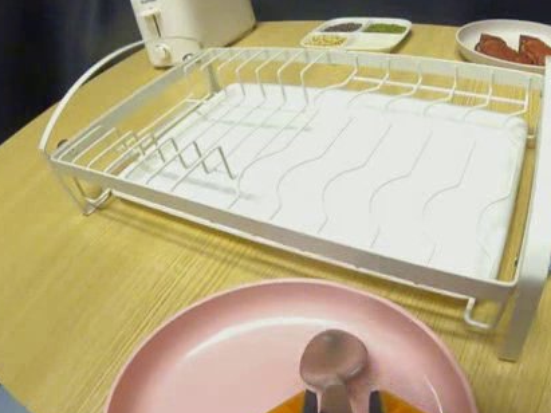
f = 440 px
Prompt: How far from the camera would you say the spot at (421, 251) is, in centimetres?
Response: 27.9 centimetres

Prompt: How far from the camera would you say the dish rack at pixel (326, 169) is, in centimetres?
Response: 37.0 centimetres

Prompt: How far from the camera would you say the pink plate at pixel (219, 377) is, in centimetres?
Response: 23.1 centimetres

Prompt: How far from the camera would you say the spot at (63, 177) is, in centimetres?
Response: 37.9 centimetres

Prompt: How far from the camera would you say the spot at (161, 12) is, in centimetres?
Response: 58.9 centimetres

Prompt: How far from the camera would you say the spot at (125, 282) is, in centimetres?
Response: 32.8 centimetres

